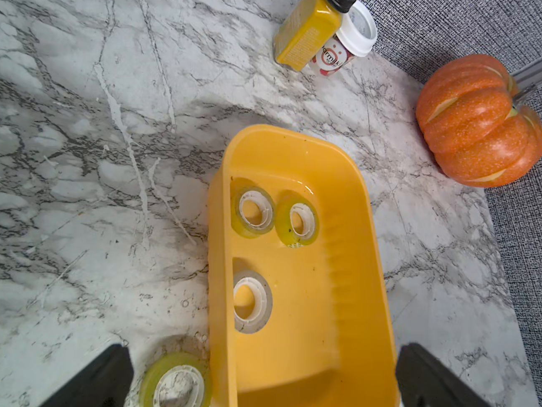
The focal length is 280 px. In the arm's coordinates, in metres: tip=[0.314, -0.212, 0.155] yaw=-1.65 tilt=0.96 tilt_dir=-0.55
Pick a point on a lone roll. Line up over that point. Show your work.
Lone roll: at (174, 394)
Spot straight below the gripper: (154, 330)
Gap right in the image ≈ 0.019 m
Gap up in the image ≈ -0.041 m
Image right, in the arm's axes = (cos(yaw), sin(yaw)) = (cos(-1.65), sin(-1.65)) = (-0.079, -0.997)
Image up, in the arm's axes = (-sin(yaw), cos(yaw)) = (0.997, -0.079)
Move = gap right × image right + gap up × image up = 0.019 × (-0.079, -0.997) + (-0.041) × (0.997, -0.079) = (-0.042, -0.016) m
Target = tip + move = (0.314, -0.212) + (-0.042, -0.016) = (0.272, -0.228) m
Length of the move = √((-0.042)² + (-0.016)²) = 0.045 m
Lined up to begin with (within 0.02 m)? 0.045 ≥ 0.02, so no
